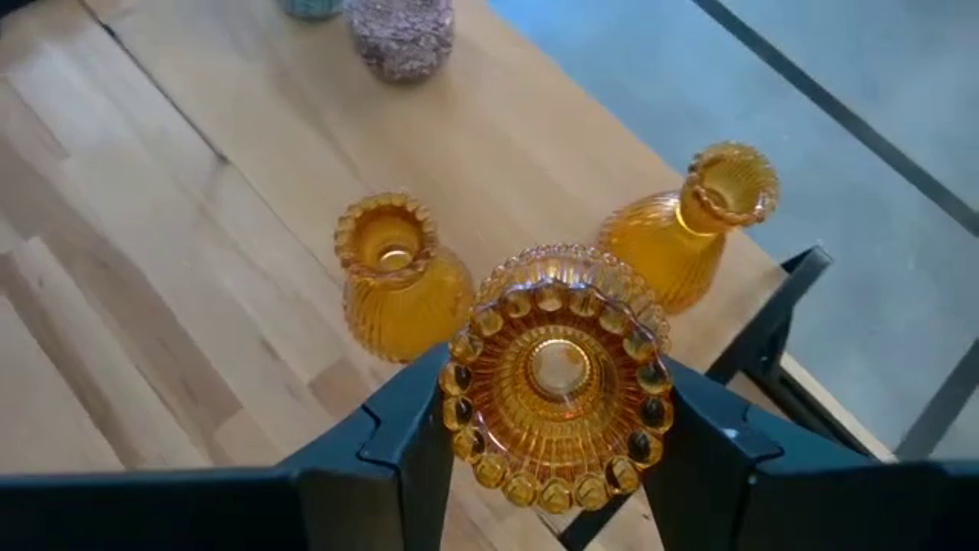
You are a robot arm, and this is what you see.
**Question:** How wide do my fingers need to spread to hold the amber candle stick holder at (556, 377)? Roughly is fine. Spell it out.
**Answer:** Four centimetres

**Question:** How far off is the amber flask-shaped holder at (409, 282) from the amber candle stick holder at (556, 377)? Roughly is fine. Spell it out.
**Answer:** Twelve centimetres

**Question:** Depth of the amber candle stick holder at (556, 377) from the viewer? Roughly is fine. Spell it out.
**Answer:** Eight centimetres

